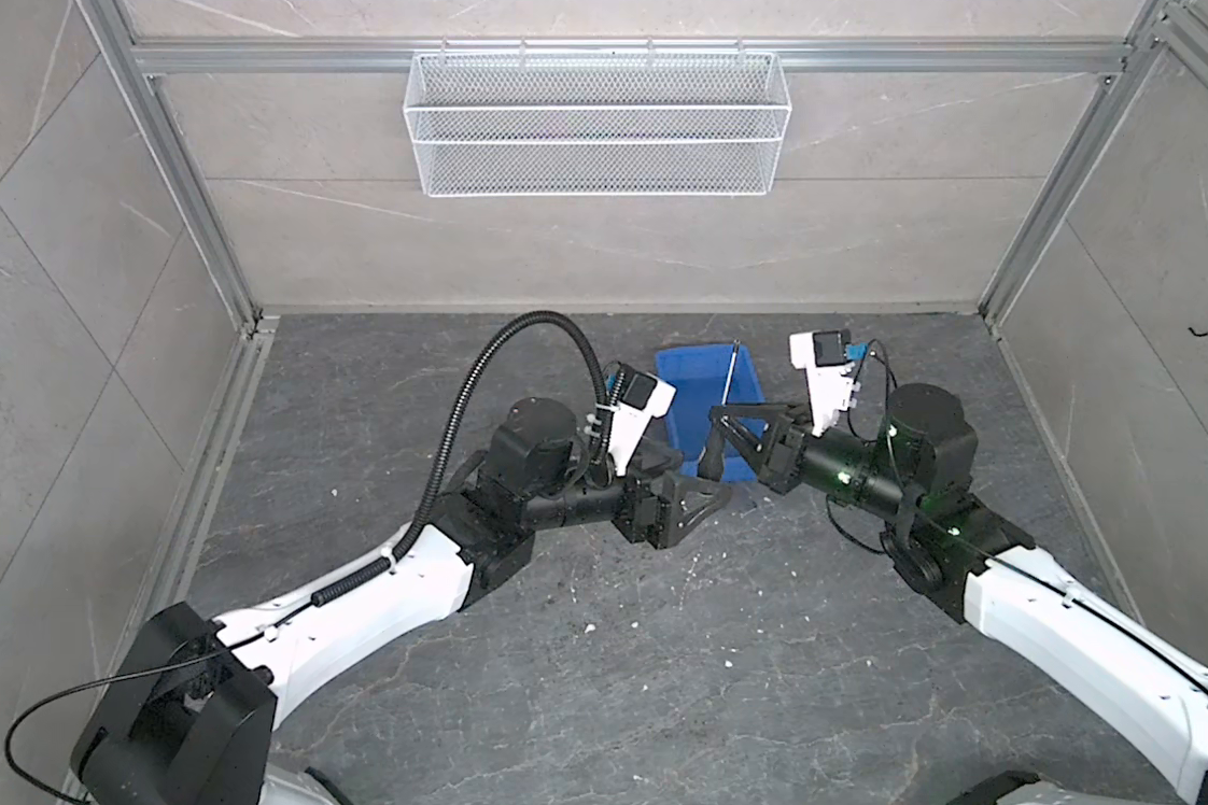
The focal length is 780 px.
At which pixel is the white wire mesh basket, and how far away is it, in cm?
(712, 129), 90.5 cm
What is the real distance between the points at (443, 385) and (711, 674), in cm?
54.2
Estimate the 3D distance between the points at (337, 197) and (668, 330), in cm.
52.3
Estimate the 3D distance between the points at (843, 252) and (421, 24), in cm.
68.3
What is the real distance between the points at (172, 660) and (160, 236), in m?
0.776
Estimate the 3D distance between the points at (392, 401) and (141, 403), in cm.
31.4
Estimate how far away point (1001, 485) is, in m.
1.038
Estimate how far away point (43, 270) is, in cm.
81.2
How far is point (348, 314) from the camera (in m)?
1.232
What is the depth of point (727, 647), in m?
0.898
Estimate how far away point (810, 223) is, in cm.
115.3
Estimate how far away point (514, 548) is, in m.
0.620
